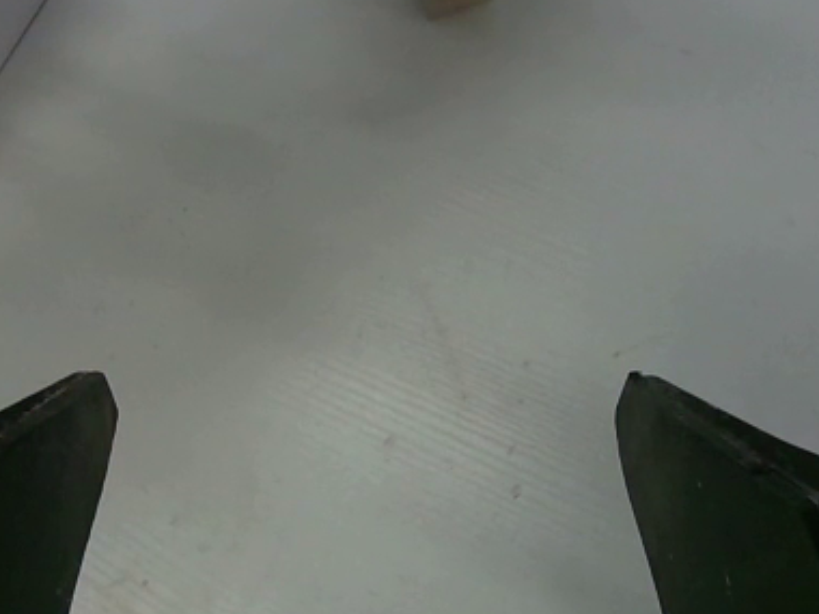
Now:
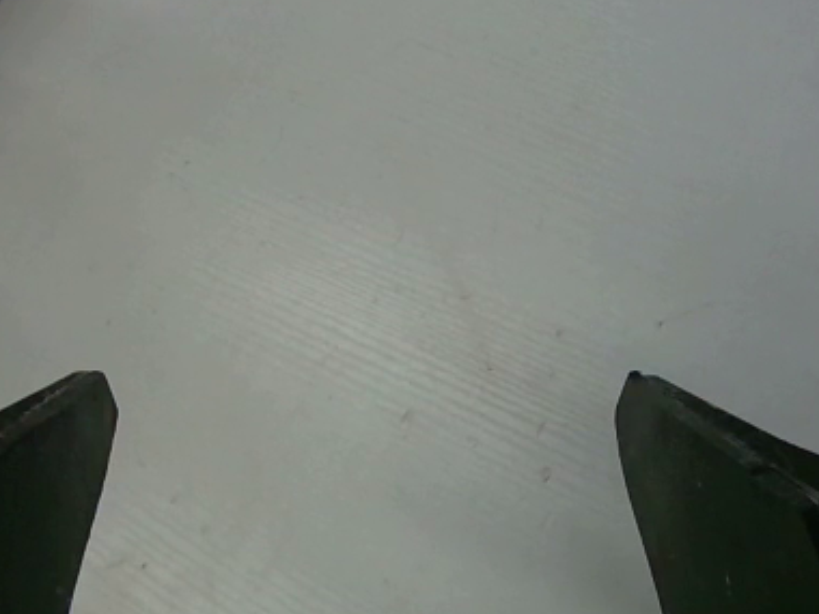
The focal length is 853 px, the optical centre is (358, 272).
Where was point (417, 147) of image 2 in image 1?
[396, 195]
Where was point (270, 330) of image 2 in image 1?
[262, 363]
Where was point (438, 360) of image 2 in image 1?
[417, 389]
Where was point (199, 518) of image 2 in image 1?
[197, 537]
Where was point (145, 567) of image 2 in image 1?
[146, 584]
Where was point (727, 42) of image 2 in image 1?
[673, 100]
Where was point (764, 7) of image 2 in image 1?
[705, 70]
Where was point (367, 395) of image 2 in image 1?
[352, 421]
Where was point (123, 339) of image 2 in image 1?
[126, 372]
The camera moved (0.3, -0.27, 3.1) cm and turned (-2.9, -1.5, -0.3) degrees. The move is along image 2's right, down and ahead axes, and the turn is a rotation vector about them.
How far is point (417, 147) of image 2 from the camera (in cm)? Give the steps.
In image 1: (396, 195)
Lens distortion: small
Without the rotation = (396, 195) rotated by (2.9, 1.5, 0.3) degrees = (419, 151)
Disparity in y = 151 - 147 = 4 px, too small to triangulate
Estimated depth ~ 34.0 cm
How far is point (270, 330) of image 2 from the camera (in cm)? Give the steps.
In image 1: (262, 363)
Lens distortion: small
Without the rotation = (262, 363) rotated by (2.9, 1.5, 0.3) degrees = (285, 319)
Disparity in x = 285 - 270 = 15 px
Pixels from centre = 285 - 358 = -73 px
Depth = (focal length * move right - pixels from centre * move ahead) / disparity = (853 * 0.3 - (-73) * 3.1) / 15 = (255.9 - (-226.3)) / 15 = 482.2 / 15 = 32.1 cm
